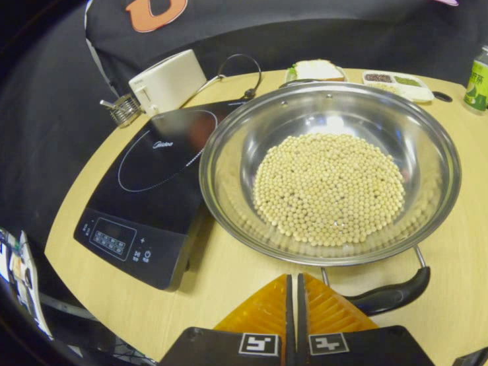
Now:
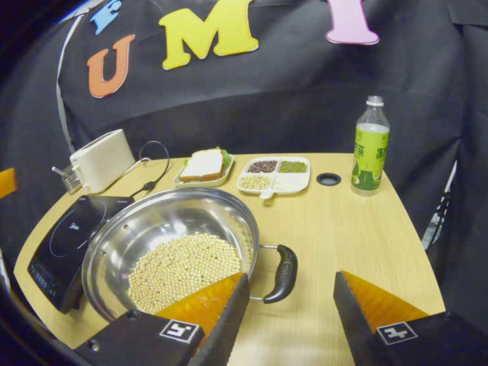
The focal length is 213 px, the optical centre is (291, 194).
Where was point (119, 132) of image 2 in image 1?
[189, 52]
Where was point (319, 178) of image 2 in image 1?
[434, 94]
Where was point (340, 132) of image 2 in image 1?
[428, 63]
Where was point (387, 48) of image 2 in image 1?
[463, 6]
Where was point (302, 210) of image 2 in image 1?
[441, 120]
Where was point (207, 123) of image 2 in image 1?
[296, 42]
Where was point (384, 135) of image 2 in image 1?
out of view
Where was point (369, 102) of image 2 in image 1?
[482, 47]
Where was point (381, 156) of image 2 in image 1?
out of view
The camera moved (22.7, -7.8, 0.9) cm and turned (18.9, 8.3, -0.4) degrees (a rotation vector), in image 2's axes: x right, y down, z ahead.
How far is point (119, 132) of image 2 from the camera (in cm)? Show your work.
Match in image 1: (189, 52)
Lens distortion: too large to triangulate
Depth ≈ 53.7 cm
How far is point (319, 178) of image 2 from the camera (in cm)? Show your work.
Match in image 1: (434, 94)
Lens distortion: too large to triangulate
Depth ≈ 48.1 cm
